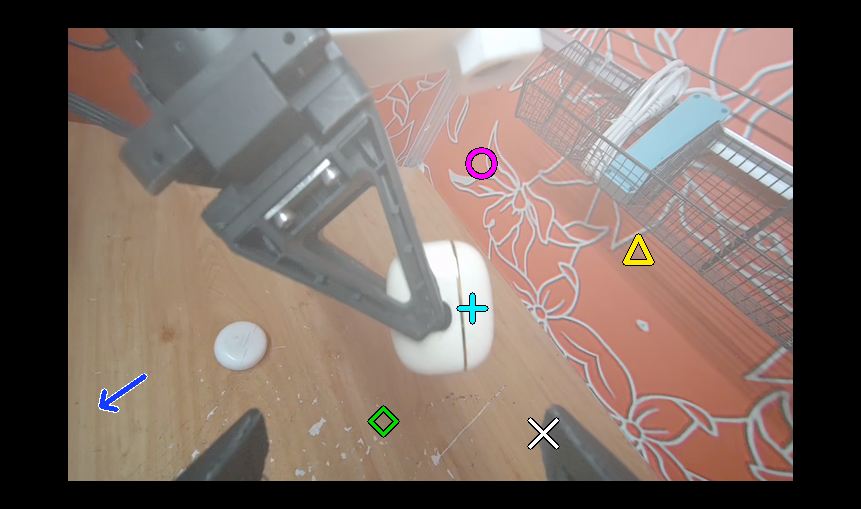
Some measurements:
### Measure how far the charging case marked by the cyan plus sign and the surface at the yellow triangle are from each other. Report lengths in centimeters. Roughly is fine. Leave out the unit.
55

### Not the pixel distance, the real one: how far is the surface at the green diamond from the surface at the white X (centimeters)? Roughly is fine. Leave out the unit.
31

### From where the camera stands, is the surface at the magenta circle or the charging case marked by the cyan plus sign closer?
charging case marked by the cyan plus sign

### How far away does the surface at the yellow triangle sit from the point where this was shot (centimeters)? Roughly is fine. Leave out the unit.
57

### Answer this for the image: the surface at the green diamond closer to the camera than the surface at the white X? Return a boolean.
False

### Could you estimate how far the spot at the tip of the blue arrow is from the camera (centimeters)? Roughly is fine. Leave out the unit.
24

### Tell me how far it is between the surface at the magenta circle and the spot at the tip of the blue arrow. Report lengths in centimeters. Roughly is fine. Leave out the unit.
74

